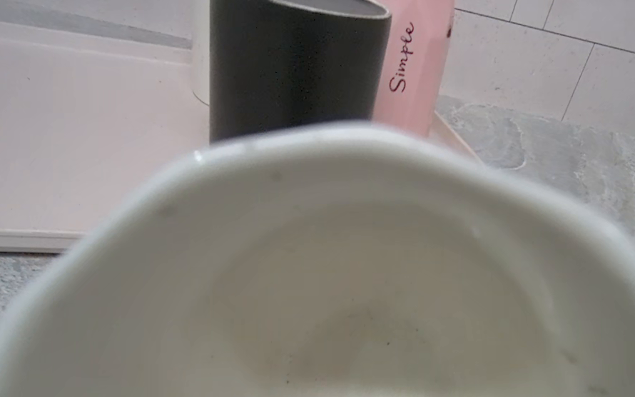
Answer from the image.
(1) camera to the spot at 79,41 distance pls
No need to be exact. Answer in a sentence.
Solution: It's 18 inches away.
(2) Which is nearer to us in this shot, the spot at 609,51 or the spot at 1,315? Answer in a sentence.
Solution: The spot at 1,315 is nearer.
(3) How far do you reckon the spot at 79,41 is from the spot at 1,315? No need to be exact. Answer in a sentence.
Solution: They're about 13 inches apart.
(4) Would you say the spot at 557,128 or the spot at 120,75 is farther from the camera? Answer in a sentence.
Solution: The spot at 557,128 is more distant.
